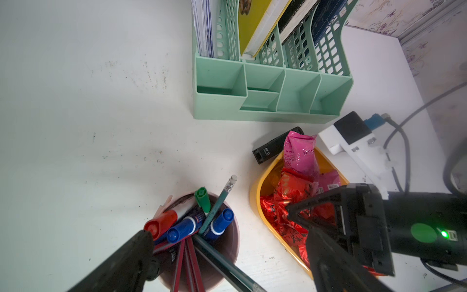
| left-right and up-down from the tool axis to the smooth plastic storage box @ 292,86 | right: 13 cm, up: 3 cm |
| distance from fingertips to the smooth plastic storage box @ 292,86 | 34 cm |
